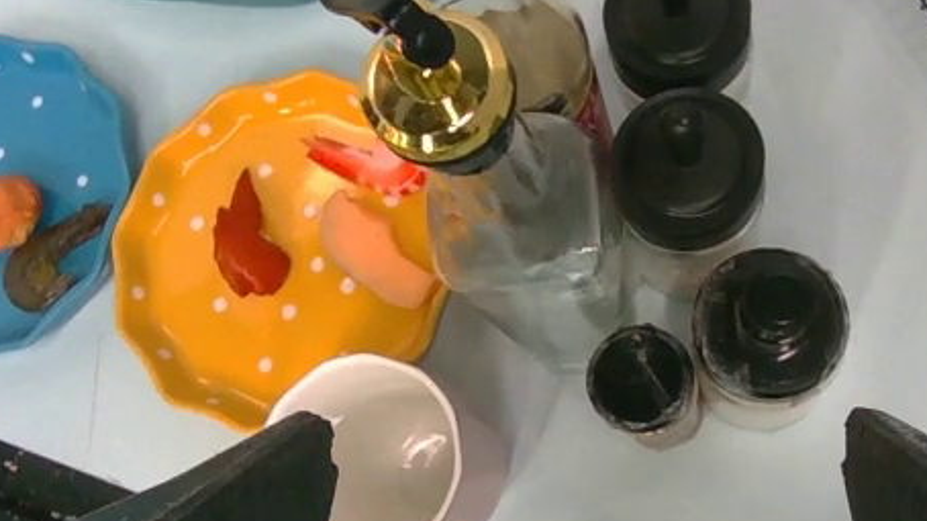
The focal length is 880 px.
Someone ordered these by distance from the lens, farthest first: the mug @ (378, 456), then the bottles @ (503, 139). Is that wrong or correct?
correct
Counting pixel columns from the left edge, does the bottles @ (503, 139) sit in a higher-numbered column than the small black-lidded jars @ (766, 325)?
no
If you swept your eyes up from the bottom edge of the picture, which of the small black-lidded jars @ (766, 325) or the bottles @ (503, 139) would you come to first?
the small black-lidded jars
At a constant speed, which of the bottles @ (503, 139) or the mug @ (378, 456) would the camera reach sooner if heading straight for it?
the bottles
If something struck the small black-lidded jars @ (766, 325) on its right as seen in the photo, would the small black-lidded jars @ (766, 325) move toward the middle or the edge of the frame?
the middle
